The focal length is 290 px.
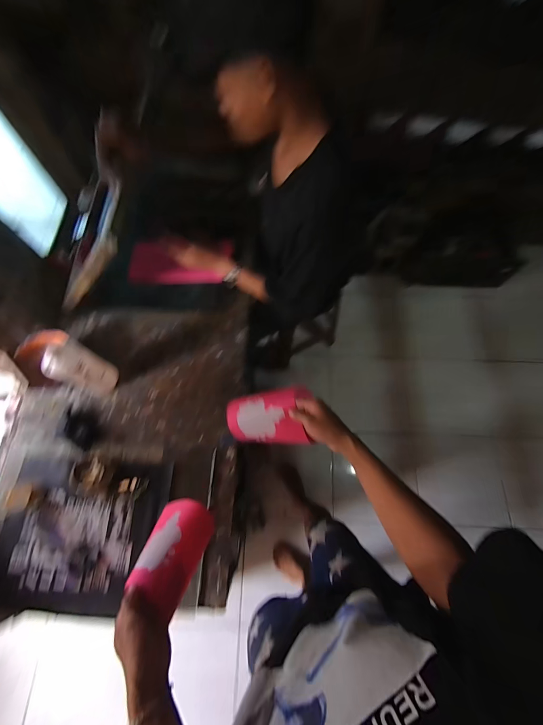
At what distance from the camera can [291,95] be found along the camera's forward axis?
0.542 m

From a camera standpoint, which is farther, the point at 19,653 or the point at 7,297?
the point at 19,653

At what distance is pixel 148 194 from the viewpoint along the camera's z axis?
1043 mm

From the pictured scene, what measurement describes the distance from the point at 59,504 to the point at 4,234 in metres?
0.766

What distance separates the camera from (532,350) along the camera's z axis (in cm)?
137.4

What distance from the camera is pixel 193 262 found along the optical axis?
85.1cm

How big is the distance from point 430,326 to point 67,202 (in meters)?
1.918

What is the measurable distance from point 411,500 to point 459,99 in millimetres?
1205

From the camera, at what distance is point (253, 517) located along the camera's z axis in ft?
4.238

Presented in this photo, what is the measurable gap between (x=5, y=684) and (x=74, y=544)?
0.985 meters

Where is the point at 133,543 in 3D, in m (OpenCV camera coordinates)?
(-0.347, 0.455, 0.728)

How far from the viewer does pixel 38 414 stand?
2.798ft

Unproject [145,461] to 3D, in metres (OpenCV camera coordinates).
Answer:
(-0.346, 0.270, 0.796)

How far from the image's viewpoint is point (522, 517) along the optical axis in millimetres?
1479

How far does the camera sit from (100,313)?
38.15 inches

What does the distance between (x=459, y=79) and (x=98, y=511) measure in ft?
5.287

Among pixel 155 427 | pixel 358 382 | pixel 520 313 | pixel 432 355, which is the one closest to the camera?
pixel 155 427

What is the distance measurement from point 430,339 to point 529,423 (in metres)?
0.619

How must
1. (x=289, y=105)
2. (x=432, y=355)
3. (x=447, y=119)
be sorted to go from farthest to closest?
1. (x=432, y=355)
2. (x=447, y=119)
3. (x=289, y=105)

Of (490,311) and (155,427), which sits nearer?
(155,427)

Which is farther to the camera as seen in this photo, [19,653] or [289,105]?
[19,653]

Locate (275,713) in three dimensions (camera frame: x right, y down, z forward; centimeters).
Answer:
(0.4, 33.5, 27.7)

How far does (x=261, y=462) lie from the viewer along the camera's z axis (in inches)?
52.96
